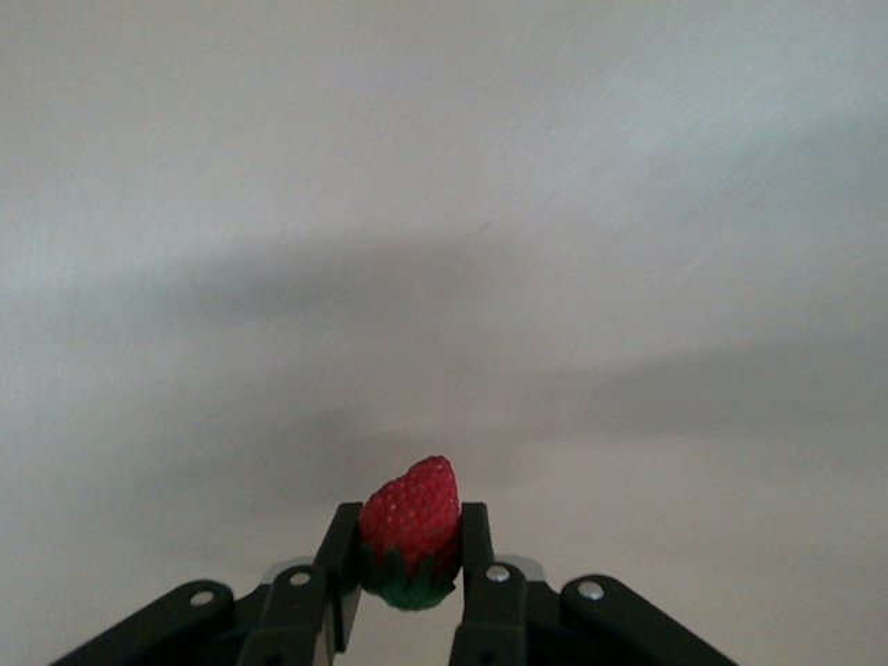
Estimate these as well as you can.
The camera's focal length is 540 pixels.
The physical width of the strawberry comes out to 25 mm.
